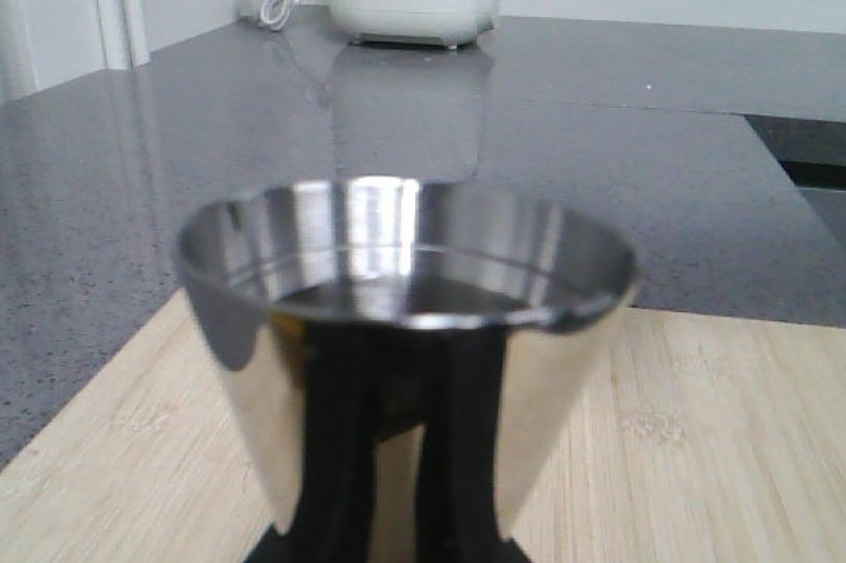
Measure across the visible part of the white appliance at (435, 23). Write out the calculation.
Actual size ≈ 19.4 cm
Edges: (336, 23), (494, 23)
Size in pixels = 494 - 336 = 158 px
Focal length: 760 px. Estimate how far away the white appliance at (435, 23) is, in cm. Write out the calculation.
Depth = focal length · actual size / size in pixels = 760 · 19.4 / 158 = 93.3 cm
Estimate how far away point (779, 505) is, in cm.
21.4
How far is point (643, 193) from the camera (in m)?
0.499
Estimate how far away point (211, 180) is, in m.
0.501
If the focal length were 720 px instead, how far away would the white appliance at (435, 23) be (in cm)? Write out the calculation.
Depth = focal length · actual size / size in pixels = 720 · 19.4 / 158 = 88.4 cm
